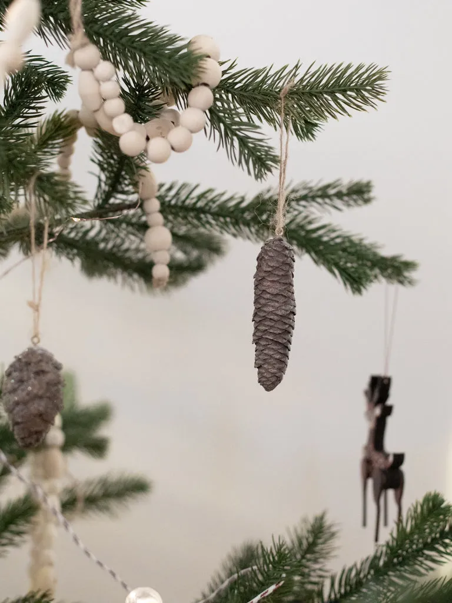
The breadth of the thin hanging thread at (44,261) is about eight millimetres.
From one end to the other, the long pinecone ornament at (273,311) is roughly seventy-five millimetres.
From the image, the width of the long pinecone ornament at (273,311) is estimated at nineteen millimetres.
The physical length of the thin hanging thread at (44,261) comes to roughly eighty-nine millimetres.
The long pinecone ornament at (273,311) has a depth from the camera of four hundred seventy-five millimetres.
